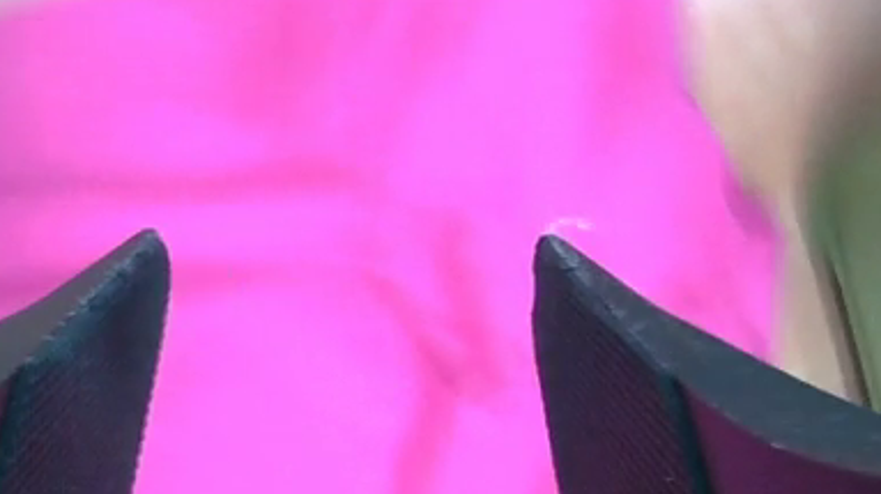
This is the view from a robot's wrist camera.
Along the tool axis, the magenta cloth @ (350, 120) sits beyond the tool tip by 13.5 centimetres.
